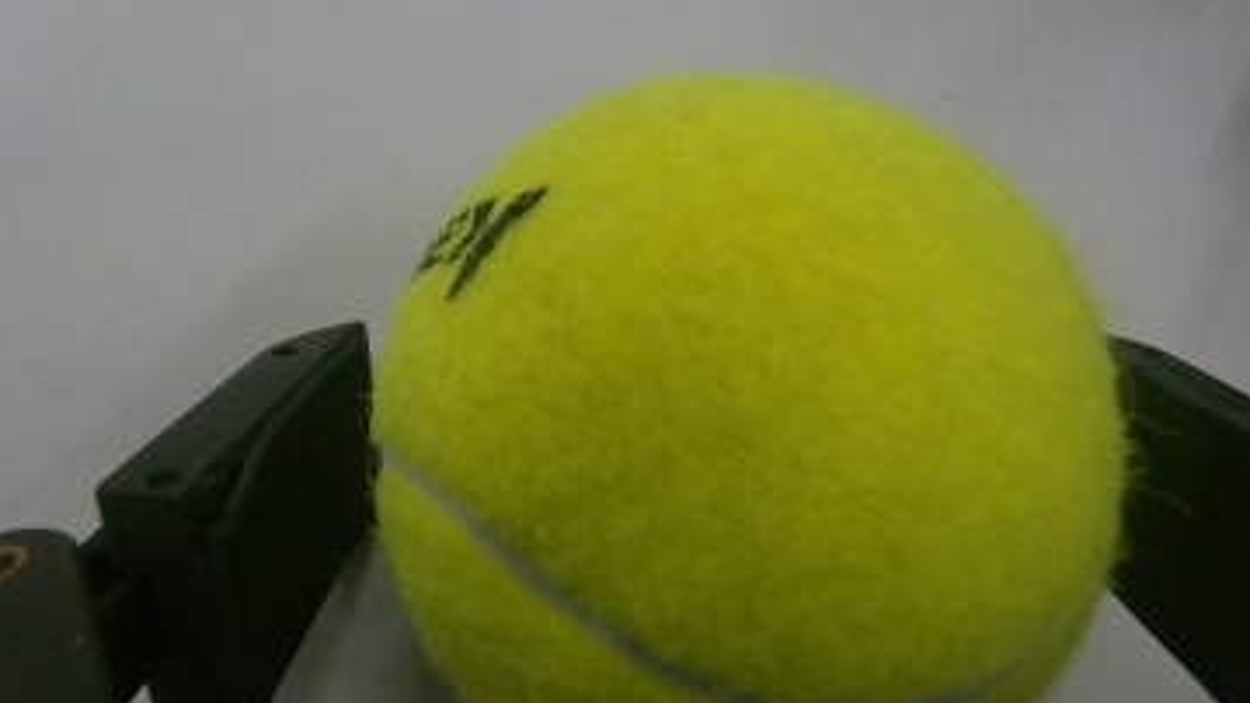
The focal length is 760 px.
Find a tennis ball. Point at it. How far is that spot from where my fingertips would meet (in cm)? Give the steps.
Where the fingertips would meet: at (684, 402), depth ≈ 11.4 cm
Tennis ball: at (750, 422), depth ≈ 4.3 cm
Ahead = object depth − fingertip depth = 4.3 − 11.4 = -7.1 cm
Right of the fingertips ≈ -0.2 cm
Down from the fingertips ≈ -0.3 cm
Total distance = √(ahead² + right² + down²) = √((-7.1)² + (-0.2)² + (-0.3)²) = 7.1 cm
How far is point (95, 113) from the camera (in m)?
0.109
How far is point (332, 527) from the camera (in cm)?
8.0
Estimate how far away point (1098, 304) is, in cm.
13.2
